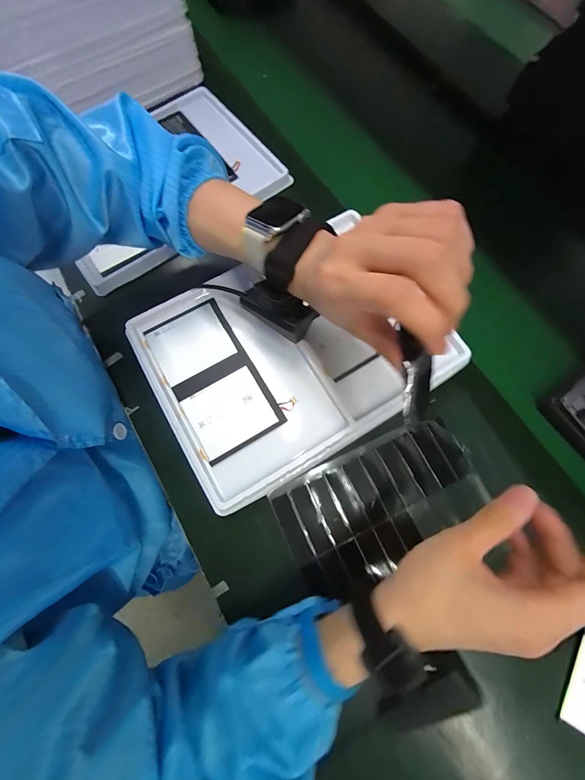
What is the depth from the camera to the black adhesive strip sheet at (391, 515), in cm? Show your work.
Edge pixels: (293, 556), (469, 461)
Actual size parallel to the image plane ≈ 21.8 cm
Size in the image = √((469 − 293)² + (556 − 461)²) = 200 px
Focal length ≈ 300 px
Depth = focal length × actual size / size in the image = 300 × 21.8 / 200 = 32.7 cm
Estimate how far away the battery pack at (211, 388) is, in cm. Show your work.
Edge pixels: (172, 318), (248, 444)
Actual size parallel to the image plane ≈ 16.5 cm
Size in the image = √((248 − 172)² + (444 − 318)²) = 147 px
Depth = focal length × actual size / size in the image = 300 × 16.5 / 147 = 33.7 cm
